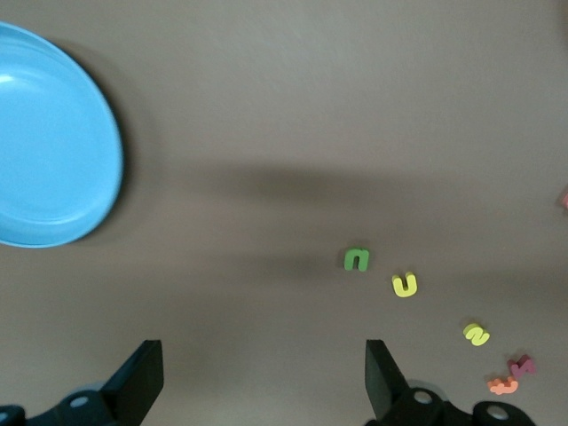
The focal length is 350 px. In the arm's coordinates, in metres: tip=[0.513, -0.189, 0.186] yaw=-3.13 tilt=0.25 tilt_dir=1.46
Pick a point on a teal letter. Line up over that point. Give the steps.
Teal letter: at (353, 253)
Where the gripper would land: (281, 216)
Offset right in the image ≈ 0.073 m
Offset up in the image ≈ -0.038 m
Image right, in the arm's axes = (cos(yaw), sin(yaw)) = (cos(-3.13), sin(-3.13)) = (-1.000, -0.012)
Image up, in the arm's axes = (-sin(yaw), cos(yaw)) = (0.012, -1.000)
Move = offset right · image right + offset up · image up = 0.073 · (-1.000, -0.012) + (-0.038) · (0.012, -1.000) = (-0.073, 0.037) m
New position = tip + move = (0.513, -0.189) + (-0.073, 0.037) = (0.440, -0.152) m
Distance to move = √((-0.073)² + 0.037²) = 0.082 m
Lined up before the move (within 0.02 m)? 0.082 ≥ 0.02, so no
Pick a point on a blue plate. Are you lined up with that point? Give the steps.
Blue plate: at (59, 137)
Where the gripper would land: (281, 216)
Offset right in the image ≈ -0.207 m
Offset up in the image ≈ 0.082 m
Image right, in the arm's axes = (cos(yaw), sin(yaw)) = (cos(-3.13), sin(-3.13)) = (-1.000, -0.012)
Image up, in the arm's axes = (-sin(yaw), cos(yaw)) = (0.012, -1.000)
Move = offset right · image right + offset up · image up = -0.207 · (-1.000, -0.012) + 0.082 · (0.012, -1.000) = (0.208, -0.080) m
New position = tip + move = (0.513, -0.189) + (0.208, -0.080) = (0.721, -0.269) m
Distance to move = √(0.208² + (-0.080)²) = 0.223 m
Lined up (within 0.02 m)? 0.223 ≥ 0.02, so no
